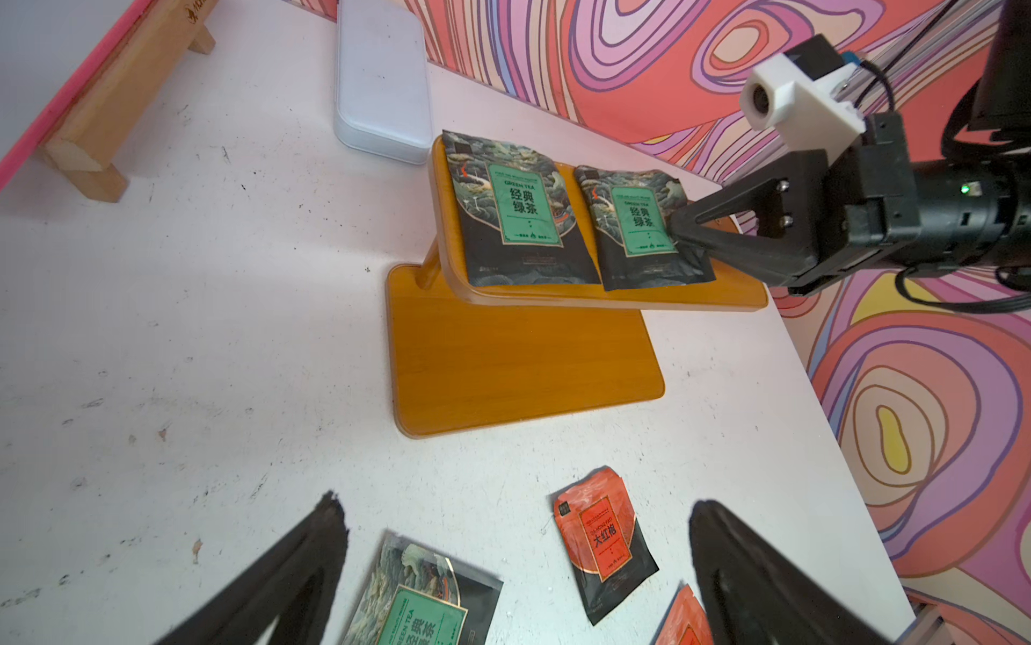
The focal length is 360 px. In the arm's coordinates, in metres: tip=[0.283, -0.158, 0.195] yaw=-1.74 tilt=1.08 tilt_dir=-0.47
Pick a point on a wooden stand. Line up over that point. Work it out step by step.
Wooden stand: at (105, 133)
Going straight down, the gripper lands at: (382, 535)
Gap right in the image ≈ -0.193 m
Gap up in the image ≈ 0.181 m
Image right, in the arm's axes = (cos(yaw), sin(yaw)) = (cos(-1.74), sin(-1.74)) = (-0.168, -0.986)
Image up, in the arm's axes = (-sin(yaw), cos(yaw)) = (0.986, -0.168)
Move = gap right × image right + gap up × image up = -0.193 × (-0.168, -0.986) + 0.181 × (0.986, -0.168) = (0.211, 0.160) m
New position = tip + move = (0.283, -0.158) + (0.211, 0.160) = (0.494, 0.002) m
Distance to move = √(0.211² + 0.160²) = 0.265 m
Already lined up (within 0.02 m)? 0.265 ≥ 0.02, so no
